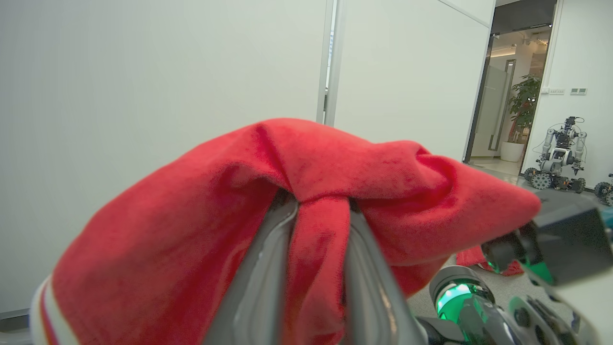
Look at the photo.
Question: Which of the two, the surface at (59,176) or the surface at (533,250), is further from the camera? Tell me briefly.
Answer: Farther: the surface at (59,176)

Question: If I'm looking through this camera, how far away is the surface at (141,97)? Tell me briefly.
Answer: It's 61.5 cm away.

Question: camera to the surface at (69,151) distance pls
Tell me briefly.
Answer: Looks like 56.6 cm.

Question: Let me know the depth of the surface at (198,92). Tell me briefly.
Answer: 67.8 cm, roughly.

Question: Along the viewing direction, how far away is the surface at (410,99)? Tell me briefly.
Answer: It's roughly 109.3 cm from the lens.

Question: How far into the scene is the surface at (175,29), counting from the camera? Tell me briefly.
Answer: Around 61.6 cm.

